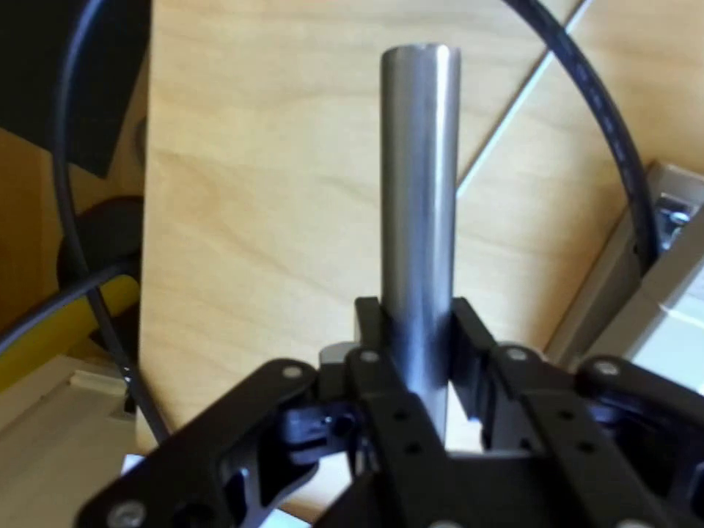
what is distance of the spot at pixel (284, 251) to the camera
I need it in cm.
24.3 centimetres
Do you have the steel handle in sight? True or false?
true
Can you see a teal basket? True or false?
false
Tell me if the spot at pixel (578, 139) is beyond 41 centimetres from the camera. True or false?
false
